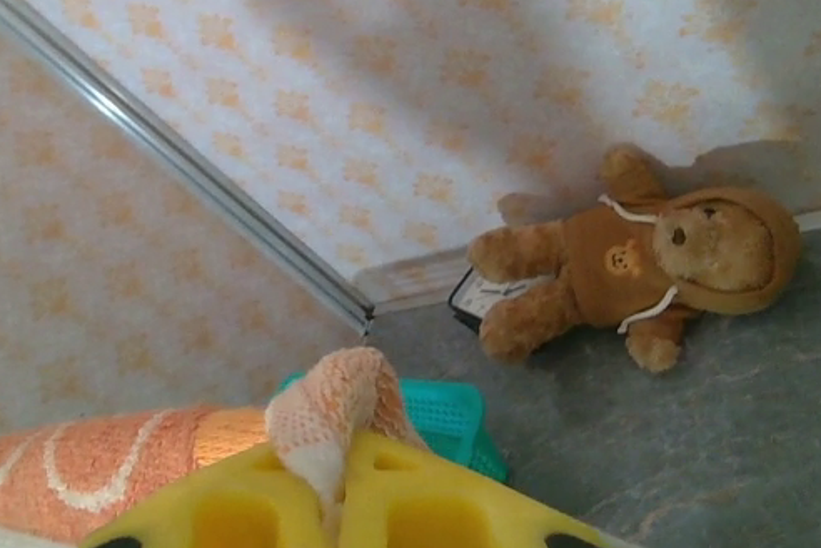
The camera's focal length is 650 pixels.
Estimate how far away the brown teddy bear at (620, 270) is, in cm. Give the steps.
Real span ≈ 28.1 cm
Edge pixels: (489, 354), (750, 189)
Span in the image = √((750 − 489)² + (354 − 189)²) = 309 px
Depth = focal length × real span ÷ span in the image = 650 × 28.1 ÷ 309 = 59.1 cm
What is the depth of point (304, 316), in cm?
101.5
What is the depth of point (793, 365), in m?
0.531
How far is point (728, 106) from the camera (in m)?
0.579
